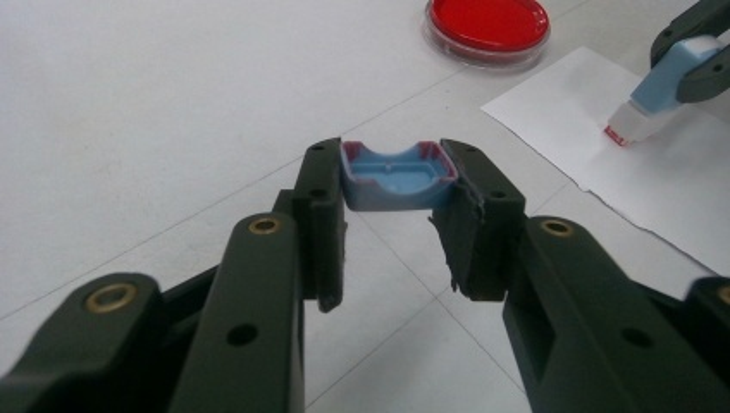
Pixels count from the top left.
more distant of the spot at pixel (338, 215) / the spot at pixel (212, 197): The spot at pixel (212, 197)
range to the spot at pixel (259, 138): 7.3 in
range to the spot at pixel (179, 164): 6.8 in
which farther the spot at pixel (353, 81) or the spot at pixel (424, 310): The spot at pixel (353, 81)
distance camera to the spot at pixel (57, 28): 8.9 in
